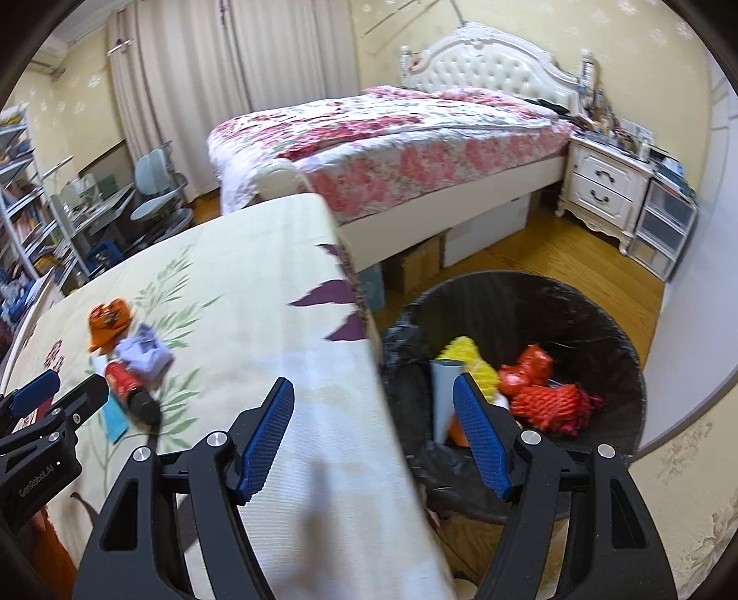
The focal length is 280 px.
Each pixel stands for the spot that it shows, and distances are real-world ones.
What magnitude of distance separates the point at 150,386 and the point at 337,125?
0.735 m

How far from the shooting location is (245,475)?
6.3 cm

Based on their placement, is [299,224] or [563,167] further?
[563,167]

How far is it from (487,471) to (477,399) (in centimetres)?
2.9

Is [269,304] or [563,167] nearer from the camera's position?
[269,304]

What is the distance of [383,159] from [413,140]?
4.54 inches

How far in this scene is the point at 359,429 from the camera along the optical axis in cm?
13.9

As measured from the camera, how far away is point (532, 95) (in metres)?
1.312

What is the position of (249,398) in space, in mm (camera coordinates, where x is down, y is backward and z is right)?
(52, -152, -74)

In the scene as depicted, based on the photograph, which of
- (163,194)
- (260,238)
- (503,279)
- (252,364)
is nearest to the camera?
(252,364)

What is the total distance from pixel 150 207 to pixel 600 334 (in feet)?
8.525

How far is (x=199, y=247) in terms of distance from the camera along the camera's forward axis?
0.954ft

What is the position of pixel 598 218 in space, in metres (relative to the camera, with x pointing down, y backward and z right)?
(-0.539, -1.191, 1.316)

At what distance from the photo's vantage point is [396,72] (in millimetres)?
2195

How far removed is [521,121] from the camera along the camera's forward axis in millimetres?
904

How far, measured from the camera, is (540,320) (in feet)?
0.995

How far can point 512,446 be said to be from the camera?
7.0 cm

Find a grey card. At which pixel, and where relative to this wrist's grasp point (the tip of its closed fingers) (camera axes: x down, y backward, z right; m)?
(445, 393), offset (0.037, -0.112, 0.065)
